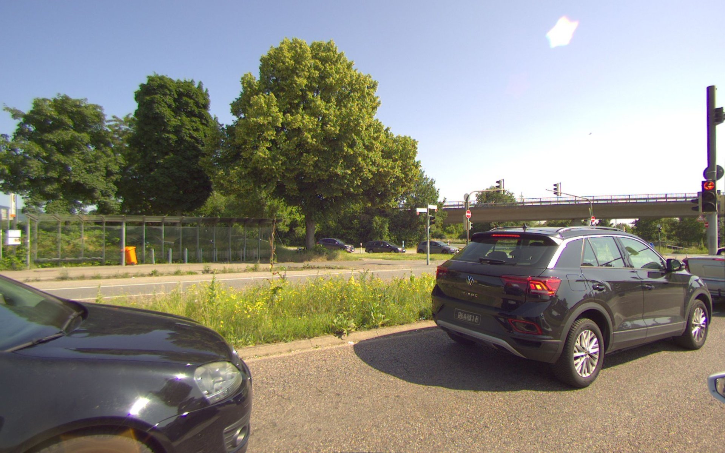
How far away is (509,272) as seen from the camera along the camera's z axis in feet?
12.0

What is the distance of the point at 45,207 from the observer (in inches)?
863

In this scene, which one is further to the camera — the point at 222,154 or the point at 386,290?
the point at 222,154

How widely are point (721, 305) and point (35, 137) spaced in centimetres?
3235

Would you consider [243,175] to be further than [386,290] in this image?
Yes

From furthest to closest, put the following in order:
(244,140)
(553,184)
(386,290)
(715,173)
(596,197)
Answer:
(596,197)
(553,184)
(244,140)
(715,173)
(386,290)

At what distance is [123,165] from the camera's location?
29.4 m

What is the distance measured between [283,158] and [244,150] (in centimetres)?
249

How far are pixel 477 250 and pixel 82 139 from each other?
28452 millimetres

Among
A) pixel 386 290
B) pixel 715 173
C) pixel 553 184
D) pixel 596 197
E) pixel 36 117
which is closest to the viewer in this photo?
pixel 386 290

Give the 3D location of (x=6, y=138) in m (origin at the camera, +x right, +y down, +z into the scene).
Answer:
(-22.63, -5.49, 23.45)

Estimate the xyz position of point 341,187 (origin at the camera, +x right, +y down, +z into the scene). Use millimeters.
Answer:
(-1560, -2659, 24766)

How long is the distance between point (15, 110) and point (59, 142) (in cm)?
268

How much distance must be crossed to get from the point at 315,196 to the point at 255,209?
13253 mm

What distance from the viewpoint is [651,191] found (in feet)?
181

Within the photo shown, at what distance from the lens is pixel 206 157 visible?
77.4 feet

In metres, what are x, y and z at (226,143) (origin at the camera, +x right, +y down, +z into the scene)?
(-8.99, -5.35, 24.06)

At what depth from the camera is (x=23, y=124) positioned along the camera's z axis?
22790 mm

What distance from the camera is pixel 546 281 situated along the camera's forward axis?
3.60 metres

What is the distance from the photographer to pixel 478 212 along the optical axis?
6264cm

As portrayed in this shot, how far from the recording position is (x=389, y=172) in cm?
2287

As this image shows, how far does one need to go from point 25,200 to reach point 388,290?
84.1 ft

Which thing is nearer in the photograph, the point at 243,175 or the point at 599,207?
the point at 243,175
